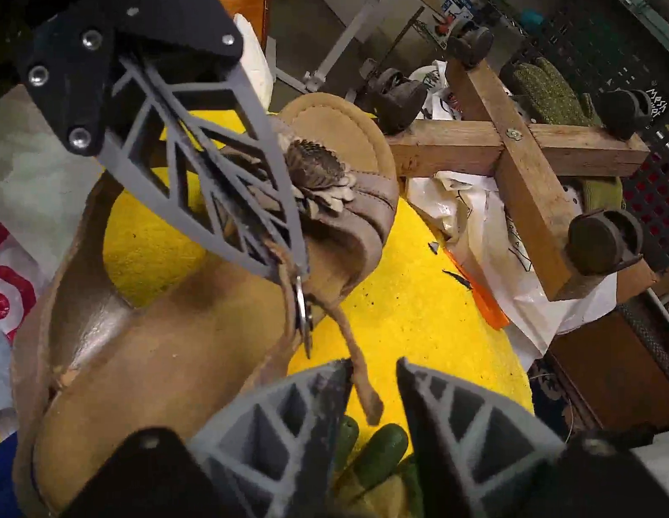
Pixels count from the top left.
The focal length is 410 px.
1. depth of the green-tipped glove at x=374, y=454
182 millimeters
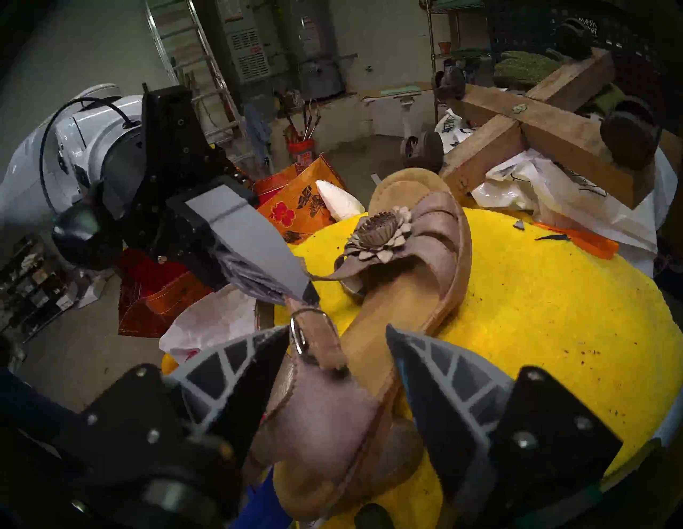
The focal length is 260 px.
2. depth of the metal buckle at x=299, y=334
115 millimeters
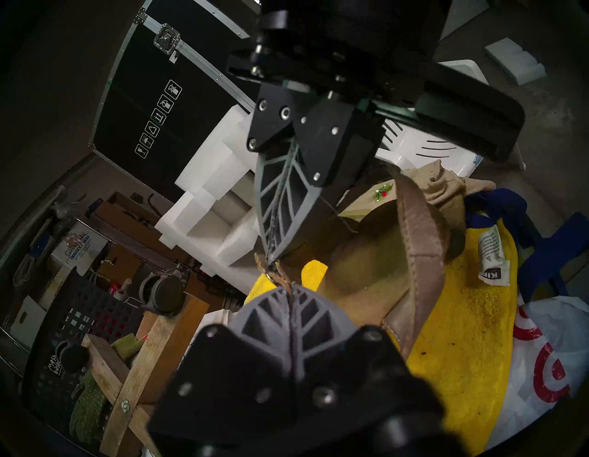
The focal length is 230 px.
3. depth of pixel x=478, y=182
218 millimeters
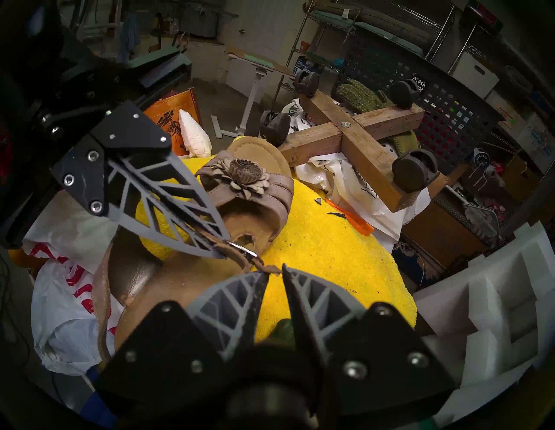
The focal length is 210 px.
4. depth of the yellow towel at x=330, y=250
260 millimeters
